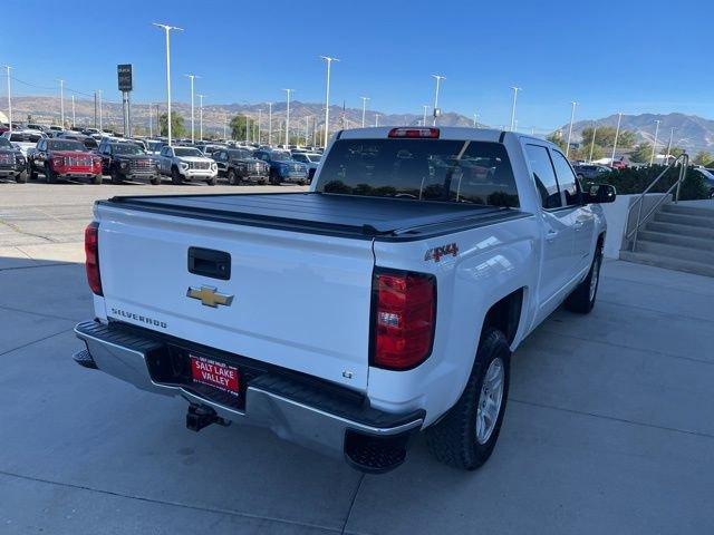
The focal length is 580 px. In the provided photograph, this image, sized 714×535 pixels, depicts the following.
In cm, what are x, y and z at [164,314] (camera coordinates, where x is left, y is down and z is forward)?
(101, 25, 301)

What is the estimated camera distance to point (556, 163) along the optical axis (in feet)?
16.9

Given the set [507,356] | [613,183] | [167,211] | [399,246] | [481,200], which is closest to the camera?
[399,246]

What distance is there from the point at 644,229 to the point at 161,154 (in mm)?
21560

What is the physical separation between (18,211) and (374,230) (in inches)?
541

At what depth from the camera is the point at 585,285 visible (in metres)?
6.71

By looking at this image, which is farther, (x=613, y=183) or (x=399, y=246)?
(x=613, y=183)

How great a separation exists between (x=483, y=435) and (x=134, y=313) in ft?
7.00

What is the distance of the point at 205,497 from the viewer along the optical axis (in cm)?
306

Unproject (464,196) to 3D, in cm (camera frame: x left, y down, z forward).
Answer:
(-81, -53, 432)

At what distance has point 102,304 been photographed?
131 inches

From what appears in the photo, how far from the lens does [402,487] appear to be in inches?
127

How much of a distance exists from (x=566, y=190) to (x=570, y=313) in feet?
7.80

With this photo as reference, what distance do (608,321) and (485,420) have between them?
3973 mm

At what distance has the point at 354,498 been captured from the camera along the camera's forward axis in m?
3.12

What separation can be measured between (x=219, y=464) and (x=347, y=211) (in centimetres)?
170

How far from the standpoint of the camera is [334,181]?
197 inches

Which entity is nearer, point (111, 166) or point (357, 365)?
point (357, 365)

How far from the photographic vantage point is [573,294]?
6777mm

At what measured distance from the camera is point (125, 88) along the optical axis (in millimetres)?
51969

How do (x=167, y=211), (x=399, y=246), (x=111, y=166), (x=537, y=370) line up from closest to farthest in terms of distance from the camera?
1. (x=399, y=246)
2. (x=167, y=211)
3. (x=537, y=370)
4. (x=111, y=166)

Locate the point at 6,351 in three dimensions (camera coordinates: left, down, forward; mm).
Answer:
(2979, 715, 4887)

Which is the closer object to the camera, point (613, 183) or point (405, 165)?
point (405, 165)
